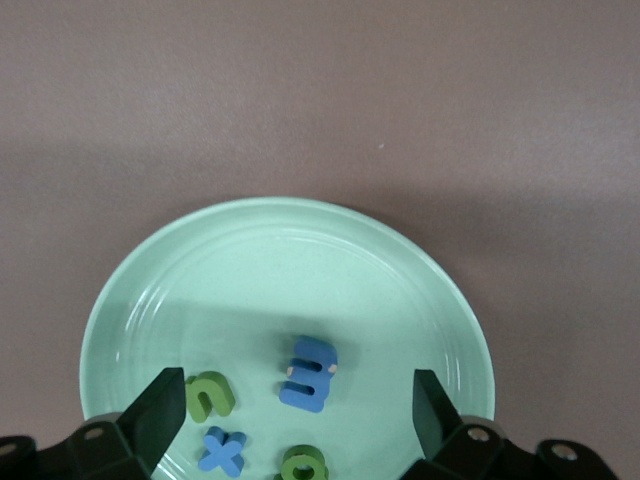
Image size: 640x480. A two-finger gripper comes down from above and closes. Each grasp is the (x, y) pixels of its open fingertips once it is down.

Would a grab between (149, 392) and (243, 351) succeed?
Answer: No

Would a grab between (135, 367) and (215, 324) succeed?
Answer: No

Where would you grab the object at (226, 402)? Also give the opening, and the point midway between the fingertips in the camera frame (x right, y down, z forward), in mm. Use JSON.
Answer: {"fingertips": [[175, 393], [255, 391]], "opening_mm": 44, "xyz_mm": [-58, 80, 208]}

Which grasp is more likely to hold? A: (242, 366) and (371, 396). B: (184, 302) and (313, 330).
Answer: A

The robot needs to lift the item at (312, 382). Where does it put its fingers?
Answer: [[276, 419], [345, 324]]

